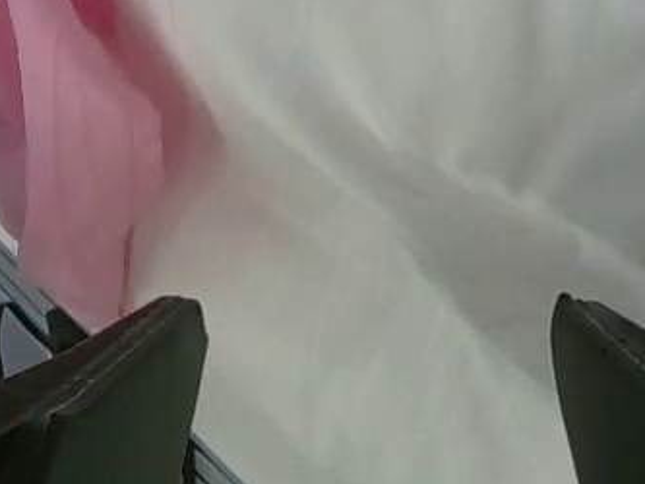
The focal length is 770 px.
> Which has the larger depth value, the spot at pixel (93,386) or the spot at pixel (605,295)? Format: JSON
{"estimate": "spot at pixel (605,295)"}
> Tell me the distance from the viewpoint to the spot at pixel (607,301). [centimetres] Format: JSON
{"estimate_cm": 16.7}
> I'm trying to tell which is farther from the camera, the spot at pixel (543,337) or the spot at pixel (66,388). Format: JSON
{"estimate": "spot at pixel (543,337)"}
